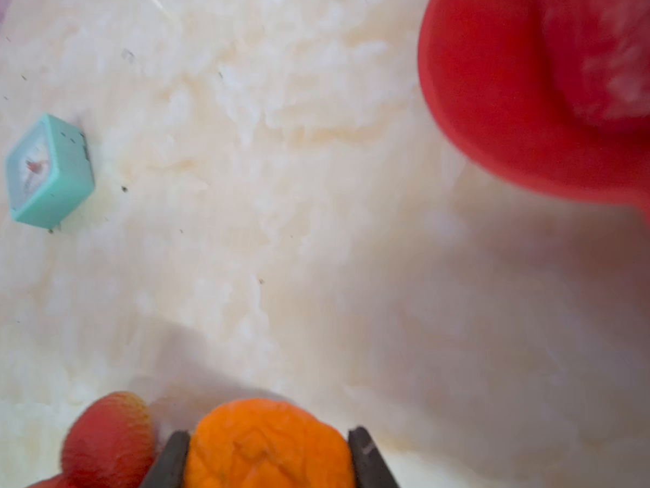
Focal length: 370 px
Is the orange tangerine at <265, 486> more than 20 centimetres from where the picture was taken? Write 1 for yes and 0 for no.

0

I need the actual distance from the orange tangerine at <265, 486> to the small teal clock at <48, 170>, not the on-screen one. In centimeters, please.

26.0 centimetres.

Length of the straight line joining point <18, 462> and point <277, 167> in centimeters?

26.7 centimetres.

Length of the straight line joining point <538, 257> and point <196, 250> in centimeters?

16.3 centimetres.

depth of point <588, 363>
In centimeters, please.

13.9 centimetres.

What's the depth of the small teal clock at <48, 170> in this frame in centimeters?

22.9 centimetres.

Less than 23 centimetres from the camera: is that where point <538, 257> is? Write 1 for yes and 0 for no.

1

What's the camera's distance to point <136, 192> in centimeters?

23.4 centimetres.

